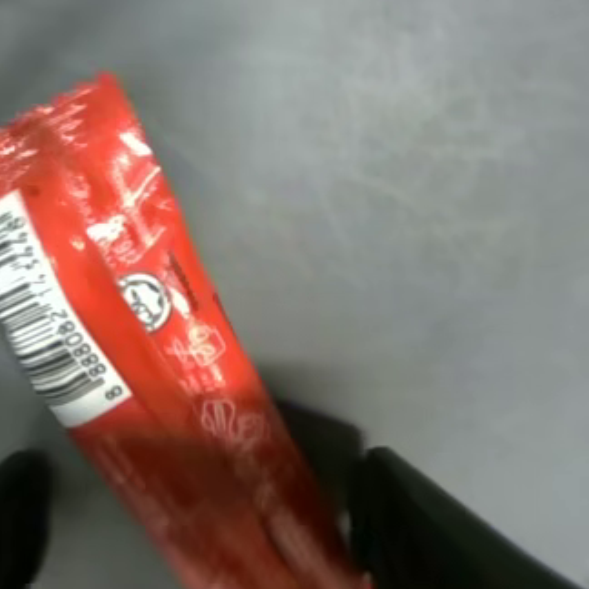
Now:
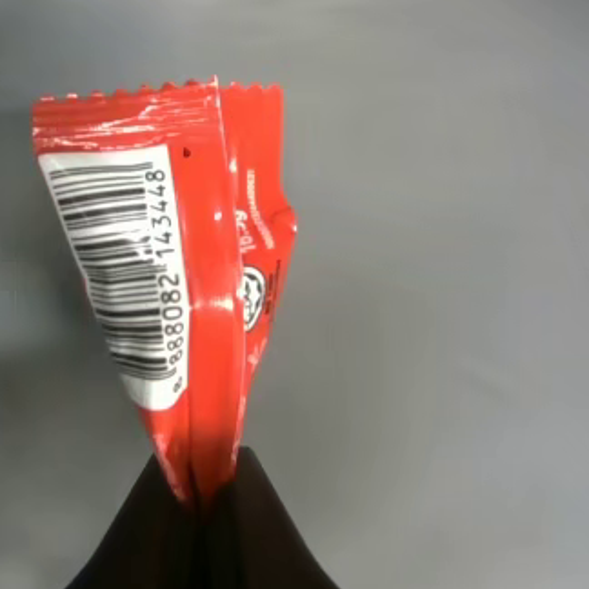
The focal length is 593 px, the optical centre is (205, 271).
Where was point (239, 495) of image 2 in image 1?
on the gripper
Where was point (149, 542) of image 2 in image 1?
on the gripper
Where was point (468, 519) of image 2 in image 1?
out of view
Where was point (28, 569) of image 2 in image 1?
out of view
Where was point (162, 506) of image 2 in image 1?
on the gripper
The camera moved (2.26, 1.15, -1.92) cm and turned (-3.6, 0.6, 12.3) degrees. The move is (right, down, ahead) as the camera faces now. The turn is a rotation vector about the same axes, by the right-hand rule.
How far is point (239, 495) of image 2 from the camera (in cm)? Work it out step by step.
Same point in image 1: it moves with the camera, so can't triangulate
Depth ≈ 7.5 cm
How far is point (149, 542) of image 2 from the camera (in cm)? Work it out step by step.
Same point in image 1: it moves with the camera, so can't triangulate
Depth ≈ 6.5 cm
